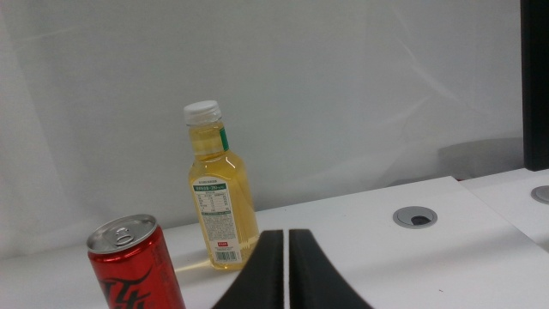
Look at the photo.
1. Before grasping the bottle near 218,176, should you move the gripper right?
no
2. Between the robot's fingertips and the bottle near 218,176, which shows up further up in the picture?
the bottle near 218,176
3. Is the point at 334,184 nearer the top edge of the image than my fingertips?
yes
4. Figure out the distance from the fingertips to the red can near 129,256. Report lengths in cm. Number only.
22.6
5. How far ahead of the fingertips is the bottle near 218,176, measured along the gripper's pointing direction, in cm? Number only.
29.6
